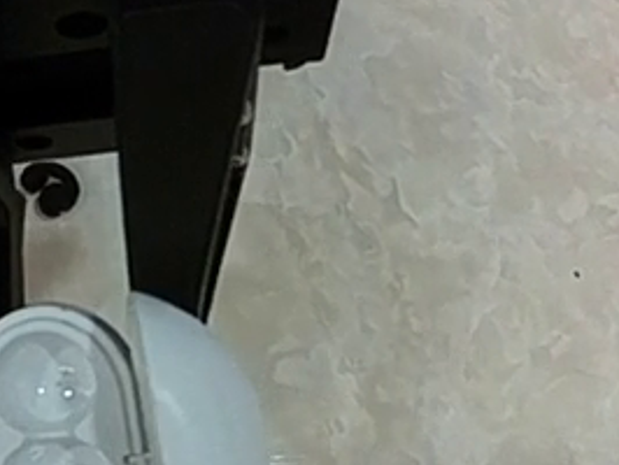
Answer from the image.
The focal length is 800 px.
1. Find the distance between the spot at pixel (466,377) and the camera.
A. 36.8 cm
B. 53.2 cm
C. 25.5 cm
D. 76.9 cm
A.
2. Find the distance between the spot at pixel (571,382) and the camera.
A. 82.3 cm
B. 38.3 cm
B.
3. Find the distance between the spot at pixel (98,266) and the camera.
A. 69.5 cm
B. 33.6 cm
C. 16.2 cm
B.
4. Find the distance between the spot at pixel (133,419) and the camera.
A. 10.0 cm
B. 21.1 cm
A.
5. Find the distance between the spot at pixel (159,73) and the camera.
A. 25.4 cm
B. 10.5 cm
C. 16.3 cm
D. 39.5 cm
B.
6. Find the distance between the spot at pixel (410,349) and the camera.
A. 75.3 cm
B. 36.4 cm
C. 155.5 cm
B.
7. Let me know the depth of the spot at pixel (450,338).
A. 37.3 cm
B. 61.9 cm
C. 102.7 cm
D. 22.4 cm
A.
